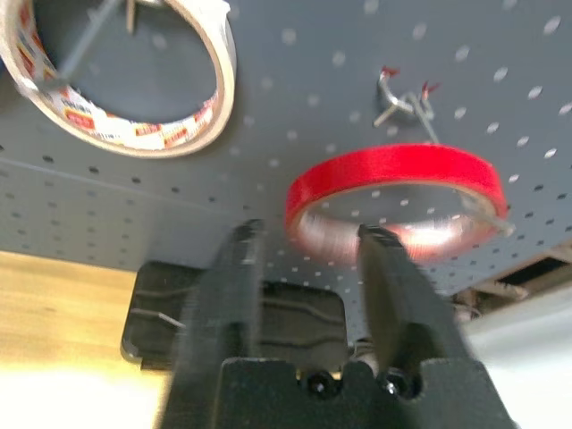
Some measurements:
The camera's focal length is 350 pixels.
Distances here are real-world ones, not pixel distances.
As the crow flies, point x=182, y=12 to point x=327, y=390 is 5.4in.
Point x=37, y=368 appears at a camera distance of 10.8in.
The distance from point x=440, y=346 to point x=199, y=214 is 8.4in.
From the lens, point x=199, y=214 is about 10.5in away.
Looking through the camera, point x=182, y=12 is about 5.3in away.
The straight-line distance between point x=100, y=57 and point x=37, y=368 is 9.7in.
